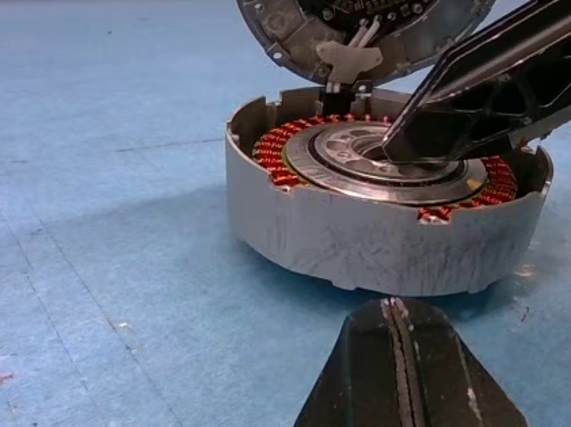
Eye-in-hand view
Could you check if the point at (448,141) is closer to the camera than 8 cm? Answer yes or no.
No

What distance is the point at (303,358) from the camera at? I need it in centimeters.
12.4 cm

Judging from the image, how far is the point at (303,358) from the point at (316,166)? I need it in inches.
2.1 in

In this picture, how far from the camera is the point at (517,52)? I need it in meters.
0.117 m

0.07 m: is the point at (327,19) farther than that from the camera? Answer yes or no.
Yes

